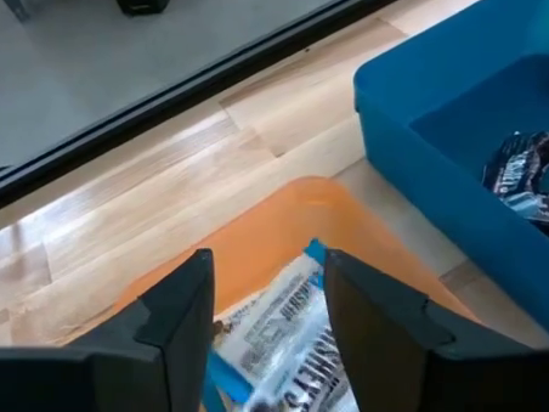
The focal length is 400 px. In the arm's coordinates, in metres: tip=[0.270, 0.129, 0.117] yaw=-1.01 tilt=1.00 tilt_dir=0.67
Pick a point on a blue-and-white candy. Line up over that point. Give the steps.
Blue-and-white candy: pixel (282, 340)
Spot straight below the gripper: (292, 356)
Gap right in the image: about -0.004 m
Gap up in the image: about 0.008 m
Image right, in the arm's axes = (cos(yaw), sin(yaw)) = (cos(-1.01), sin(-1.01)) = (0.532, -0.847)
Image up, in the arm's axes = (-sin(yaw), cos(yaw)) = (0.847, 0.532)
Move = gap right * image right + gap up * image up = -0.004 * (0.532, -0.847) + 0.008 * (0.847, 0.532) = (0.005, 0.008) m
Target = tip + move = (0.270, 0.129) + (0.005, 0.008) = (0.275, 0.137) m
Distance to move = sqrt(0.005^2 + 0.008^2) = 0.009 m
Lined up to begin with (within 0.02 m)? 0.009 < 0.02, so yes
